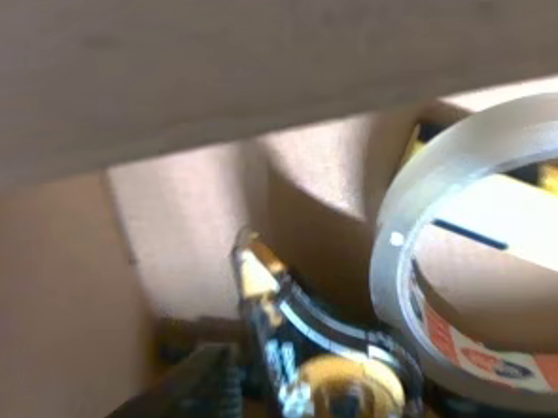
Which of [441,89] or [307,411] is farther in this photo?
[307,411]

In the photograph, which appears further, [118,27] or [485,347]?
[485,347]

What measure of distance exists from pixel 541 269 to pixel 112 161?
134 mm

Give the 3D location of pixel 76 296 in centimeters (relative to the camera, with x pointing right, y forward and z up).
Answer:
(-4.3, 14.7, -1.9)

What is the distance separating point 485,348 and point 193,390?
0.362ft

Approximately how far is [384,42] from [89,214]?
0.12 m

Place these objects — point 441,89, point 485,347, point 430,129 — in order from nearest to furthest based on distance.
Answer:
1. point 441,89
2. point 430,129
3. point 485,347

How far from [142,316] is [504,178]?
0.10 metres

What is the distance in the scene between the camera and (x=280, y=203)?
0.541 ft

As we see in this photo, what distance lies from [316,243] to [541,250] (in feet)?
0.19

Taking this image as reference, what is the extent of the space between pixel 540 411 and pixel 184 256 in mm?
107

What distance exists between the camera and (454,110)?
0.490ft

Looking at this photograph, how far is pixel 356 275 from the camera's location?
0.554 feet

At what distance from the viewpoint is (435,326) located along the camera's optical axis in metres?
0.16

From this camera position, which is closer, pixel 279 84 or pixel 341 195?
pixel 279 84

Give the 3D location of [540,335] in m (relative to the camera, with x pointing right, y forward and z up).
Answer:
(0.075, 0.169, -0.037)

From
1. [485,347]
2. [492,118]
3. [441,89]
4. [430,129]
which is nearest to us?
[441,89]

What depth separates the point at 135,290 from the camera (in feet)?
0.57

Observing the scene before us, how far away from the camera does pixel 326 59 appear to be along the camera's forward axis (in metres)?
0.06

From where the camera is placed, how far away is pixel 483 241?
5.91 inches

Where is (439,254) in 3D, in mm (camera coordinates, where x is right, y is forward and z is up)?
(44, 165, -13)

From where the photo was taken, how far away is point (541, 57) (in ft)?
0.18

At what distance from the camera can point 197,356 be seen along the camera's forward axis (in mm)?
91
